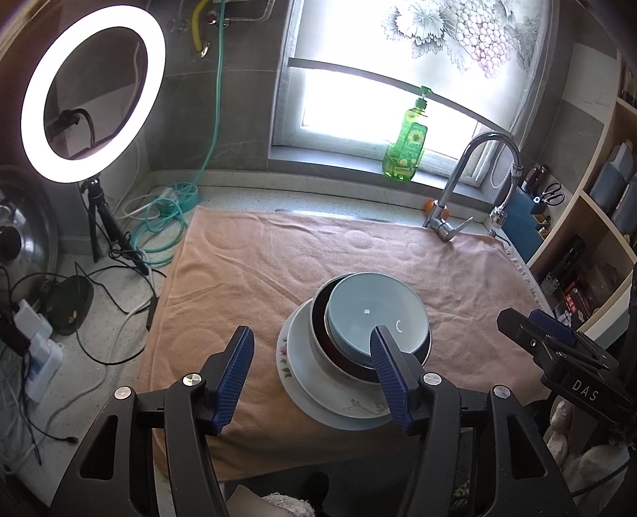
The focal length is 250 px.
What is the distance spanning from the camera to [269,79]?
0.466m

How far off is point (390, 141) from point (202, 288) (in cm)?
60.0

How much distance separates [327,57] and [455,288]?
2.078ft

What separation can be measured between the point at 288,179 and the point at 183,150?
30.8 centimetres

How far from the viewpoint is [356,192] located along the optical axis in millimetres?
699

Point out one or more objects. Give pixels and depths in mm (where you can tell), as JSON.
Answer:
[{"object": "white floral plate", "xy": [301, 378], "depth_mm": 251}, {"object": "peach towel", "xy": [256, 260], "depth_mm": 428}, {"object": "light blue bowl", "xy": [366, 317], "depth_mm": 269}, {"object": "dark brown-lined bowl", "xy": [319, 321], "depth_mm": 251}, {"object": "ring light", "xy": [94, 98]}]

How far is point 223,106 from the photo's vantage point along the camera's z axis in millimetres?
498

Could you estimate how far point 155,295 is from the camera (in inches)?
14.49

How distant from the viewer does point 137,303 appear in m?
0.352

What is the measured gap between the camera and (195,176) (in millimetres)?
614

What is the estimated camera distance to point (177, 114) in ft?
1.601

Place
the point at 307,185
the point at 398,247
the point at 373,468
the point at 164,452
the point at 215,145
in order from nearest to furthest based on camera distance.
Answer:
the point at 164,452
the point at 398,247
the point at 215,145
the point at 307,185
the point at 373,468

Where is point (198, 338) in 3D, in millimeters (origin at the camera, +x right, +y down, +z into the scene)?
(-167, 112, 309)

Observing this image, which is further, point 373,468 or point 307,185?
point 373,468

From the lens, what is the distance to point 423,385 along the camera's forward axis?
0.072 metres

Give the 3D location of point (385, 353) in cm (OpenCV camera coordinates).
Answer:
(2.8, 3.9, 9.5)

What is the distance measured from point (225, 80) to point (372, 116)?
17.80 inches

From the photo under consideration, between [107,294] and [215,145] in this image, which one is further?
[215,145]
